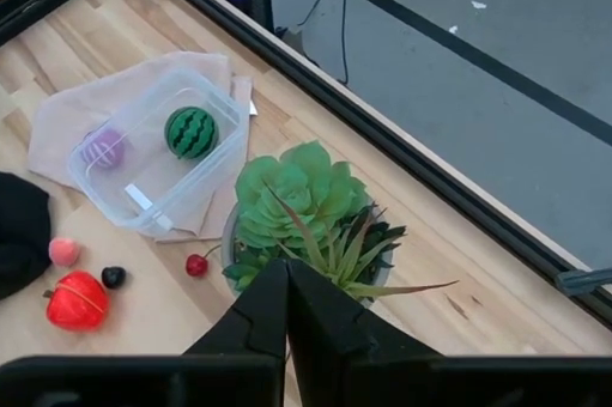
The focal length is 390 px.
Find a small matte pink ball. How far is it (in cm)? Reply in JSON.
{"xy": [65, 248], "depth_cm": 42.8}
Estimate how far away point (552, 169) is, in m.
1.258
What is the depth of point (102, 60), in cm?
56.6
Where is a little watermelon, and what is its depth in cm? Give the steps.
Position in the image: (189, 127)
Endpoints: (165, 132), (217, 132)
Apparent size = 217 − 165 = 52 px
True size ≈ 5.8 cm
Distance from the camera = focal length × true size ÷ apparent size = 390 × 5.8 ÷ 52 = 43.5 cm
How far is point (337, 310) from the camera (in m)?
0.075
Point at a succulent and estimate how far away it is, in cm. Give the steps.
Position in the image: (311, 184)
Endpoints: (238, 210), (362, 183)
Apparent size = √((362 − 238)² + (210 − 183)²) = 127 px
True size ≈ 9.1 cm
Distance from the camera = focal length × true size ÷ apparent size = 390 × 9.1 ÷ 127 = 27.9 cm
